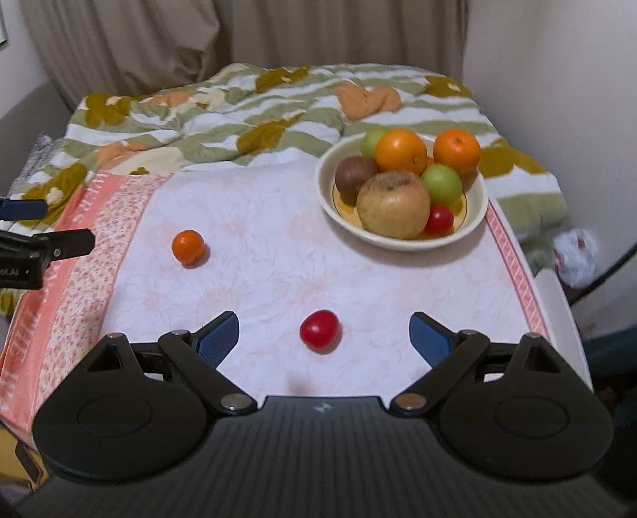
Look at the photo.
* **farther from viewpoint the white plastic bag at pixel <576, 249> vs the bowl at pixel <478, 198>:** the white plastic bag
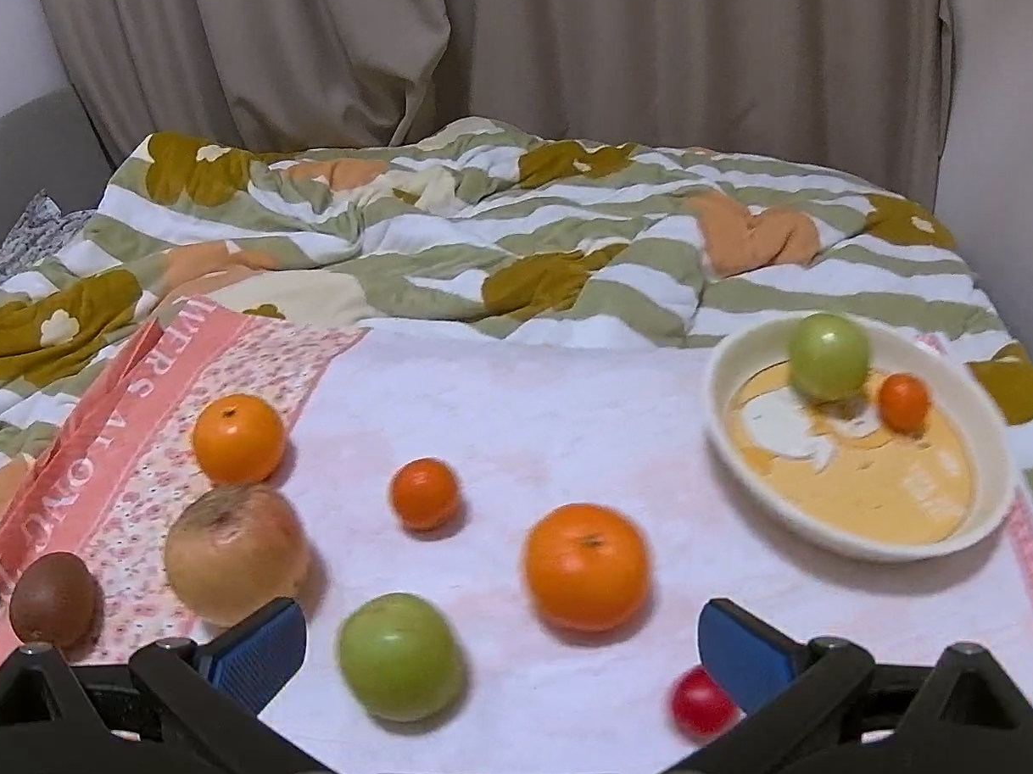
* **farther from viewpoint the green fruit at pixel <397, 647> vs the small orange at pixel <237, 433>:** the small orange
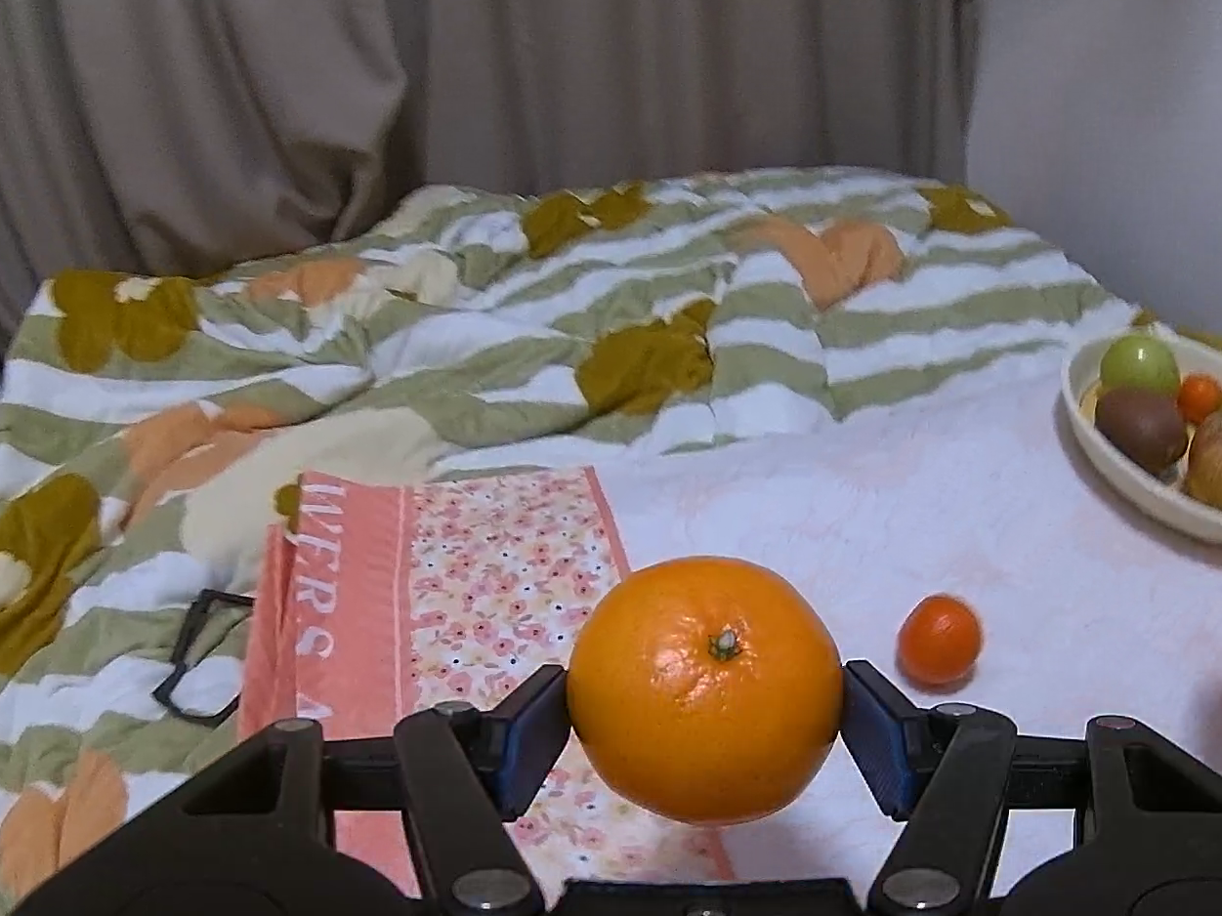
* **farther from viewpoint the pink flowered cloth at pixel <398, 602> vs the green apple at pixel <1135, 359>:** the green apple
